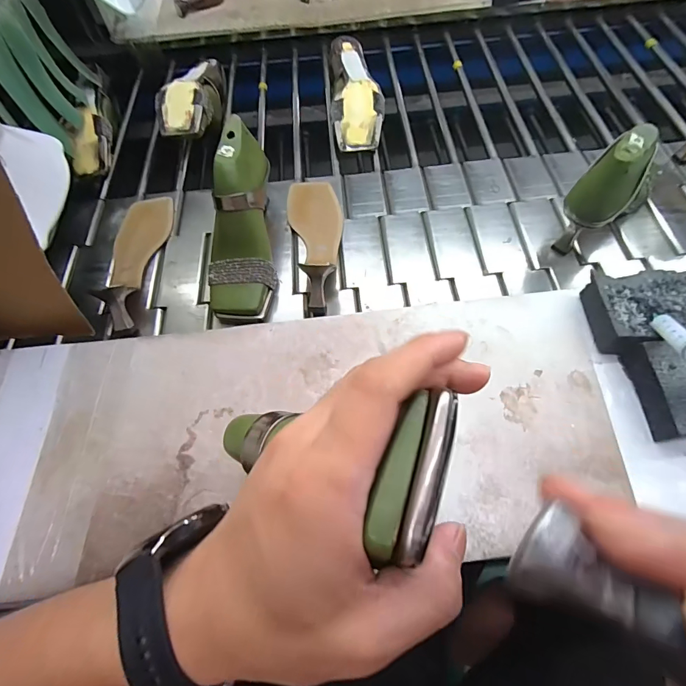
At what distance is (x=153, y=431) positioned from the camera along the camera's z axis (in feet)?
1.25

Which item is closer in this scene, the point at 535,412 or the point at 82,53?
the point at 535,412

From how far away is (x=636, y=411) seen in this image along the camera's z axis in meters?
0.37

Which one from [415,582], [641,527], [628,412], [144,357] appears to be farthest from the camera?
[144,357]

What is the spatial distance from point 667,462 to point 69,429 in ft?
1.85

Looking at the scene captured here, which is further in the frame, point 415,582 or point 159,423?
point 159,423

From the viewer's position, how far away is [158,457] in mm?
374

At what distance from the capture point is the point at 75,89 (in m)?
0.62

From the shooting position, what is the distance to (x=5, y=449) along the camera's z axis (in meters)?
0.39

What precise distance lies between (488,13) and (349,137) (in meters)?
0.50

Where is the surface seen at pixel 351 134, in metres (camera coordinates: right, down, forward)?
(0.013, -0.334, 0.636)

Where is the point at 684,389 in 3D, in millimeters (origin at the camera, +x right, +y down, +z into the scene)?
(301, 41, 349)

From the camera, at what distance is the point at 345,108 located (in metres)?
0.63

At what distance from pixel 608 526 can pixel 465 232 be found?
512mm

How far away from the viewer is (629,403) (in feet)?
1.24

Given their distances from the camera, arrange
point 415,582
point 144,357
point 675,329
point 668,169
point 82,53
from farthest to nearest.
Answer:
point 82,53
point 668,169
point 144,357
point 675,329
point 415,582

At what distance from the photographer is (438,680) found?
0.42 meters

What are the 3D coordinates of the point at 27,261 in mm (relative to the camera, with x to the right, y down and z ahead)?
(-344, -89, 431)

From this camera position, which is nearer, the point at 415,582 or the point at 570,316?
the point at 415,582

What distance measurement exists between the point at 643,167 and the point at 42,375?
713 mm

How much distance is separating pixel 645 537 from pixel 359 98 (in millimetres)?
696

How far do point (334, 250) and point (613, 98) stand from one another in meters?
0.64

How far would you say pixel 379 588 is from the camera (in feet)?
0.46
